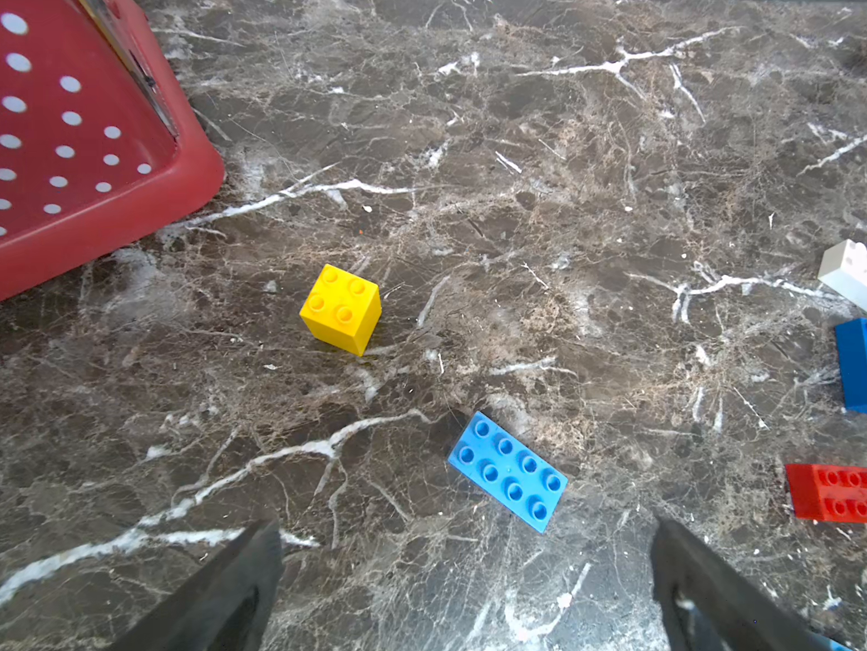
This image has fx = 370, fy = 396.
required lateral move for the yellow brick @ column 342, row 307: Left
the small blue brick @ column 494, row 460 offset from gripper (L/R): 16 mm right
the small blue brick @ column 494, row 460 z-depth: 210 mm
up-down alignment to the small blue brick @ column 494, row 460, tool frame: 68 mm down
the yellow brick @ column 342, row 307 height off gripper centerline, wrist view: 8 mm up
